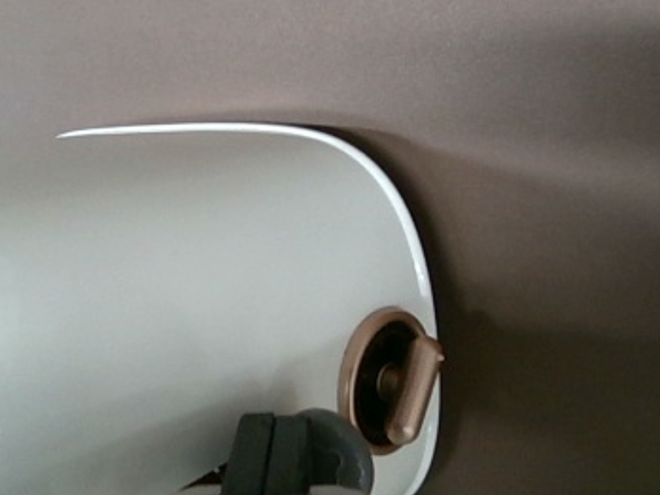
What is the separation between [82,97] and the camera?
345mm

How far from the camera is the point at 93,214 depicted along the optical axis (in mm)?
163

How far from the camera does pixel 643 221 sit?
0.191 m

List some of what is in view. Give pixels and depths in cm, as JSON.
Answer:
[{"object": "small grey toaster button", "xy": [333, 448], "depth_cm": 15.9}, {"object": "bronze dial", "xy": [394, 376], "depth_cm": 20.0}]

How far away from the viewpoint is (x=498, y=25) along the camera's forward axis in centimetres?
20.3

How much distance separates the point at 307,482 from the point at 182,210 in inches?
2.96

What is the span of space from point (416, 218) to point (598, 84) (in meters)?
0.072

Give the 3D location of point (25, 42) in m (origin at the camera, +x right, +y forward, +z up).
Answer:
(-0.158, 0.368, 0.106)

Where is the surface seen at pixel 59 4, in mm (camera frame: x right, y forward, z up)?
(-130, 340, 117)

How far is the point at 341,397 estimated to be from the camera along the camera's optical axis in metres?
0.189

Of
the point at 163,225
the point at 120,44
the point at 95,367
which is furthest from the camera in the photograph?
the point at 120,44

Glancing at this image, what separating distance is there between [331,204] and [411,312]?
3.9 centimetres

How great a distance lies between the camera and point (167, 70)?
11.81 inches

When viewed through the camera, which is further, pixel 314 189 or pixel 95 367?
pixel 314 189

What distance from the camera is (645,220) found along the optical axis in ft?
0.625

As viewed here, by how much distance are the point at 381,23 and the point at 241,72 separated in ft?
0.221

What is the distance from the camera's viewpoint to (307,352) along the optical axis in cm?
18.1

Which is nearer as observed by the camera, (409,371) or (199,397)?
(199,397)
